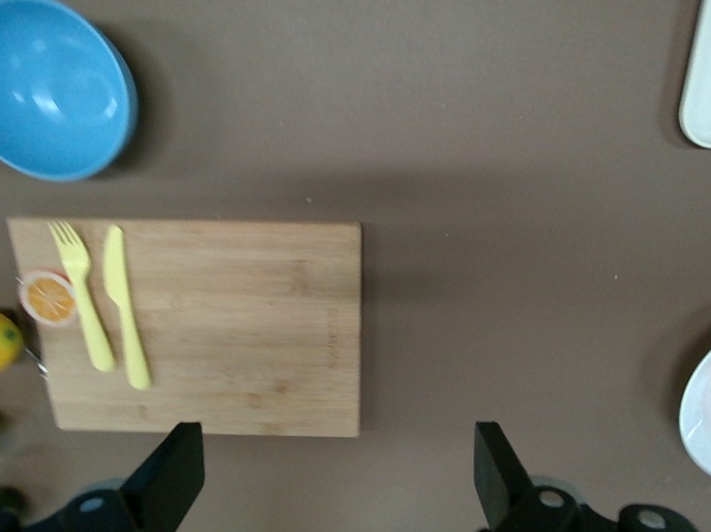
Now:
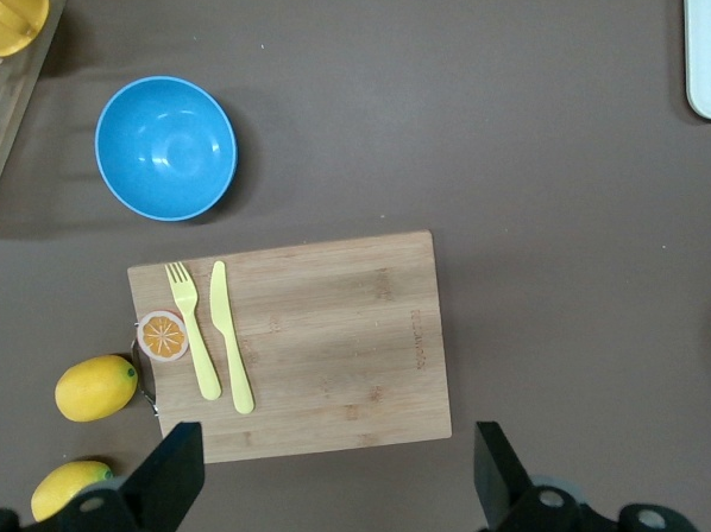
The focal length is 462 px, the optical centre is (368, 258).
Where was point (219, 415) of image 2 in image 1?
[112, 385]
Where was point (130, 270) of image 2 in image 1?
[10, 221]
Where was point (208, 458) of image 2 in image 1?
[100, 426]
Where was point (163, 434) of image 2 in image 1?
[53, 396]
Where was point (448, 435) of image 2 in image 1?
[354, 434]
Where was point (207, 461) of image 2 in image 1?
[99, 428]
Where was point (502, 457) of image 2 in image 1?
on the gripper
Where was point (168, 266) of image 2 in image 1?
[53, 226]
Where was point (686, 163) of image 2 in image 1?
[660, 189]
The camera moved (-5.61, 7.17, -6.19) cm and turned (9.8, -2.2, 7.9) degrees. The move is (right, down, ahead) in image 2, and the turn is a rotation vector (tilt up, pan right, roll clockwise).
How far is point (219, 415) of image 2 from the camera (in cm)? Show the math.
Match in image 1: (112, 385)
Lens distortion: small
Without the rotation = (112, 385) rotated by (-9.8, 2.2, -7.9) degrees = (144, 507)
Parallax in y = 507 - 415 = 92 px
Pixels from centre = 507 - 258 = 249 px
Depth = (focal length * move down - pixels from centre * move ahead) / parallax = (462 * 7.17 - 249 * (-6.19)) / 92 = (3312.54 - (-1541.31)) / 92 = 4853.85 / 92 = 52.8 cm
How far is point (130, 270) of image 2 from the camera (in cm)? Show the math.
Match in image 1: (10, 221)
Lens distortion: small
Without the rotation = (10, 221) rotated by (-9.8, 2.2, -7.9) degrees = (38, 347)
Parallax in x = 38 - 130 = -92 px
Pixels from centre = 38 - 368 = -330 px
Depth = (focal length * move right - pixels from centre * move ahead) / parallax = (462 * (-5.61) - (-330) * (-6.19)) / (-92) = (-2591.82 - 2042.7) / (-92) = -4634.52 / (-92) = 50.4 cm
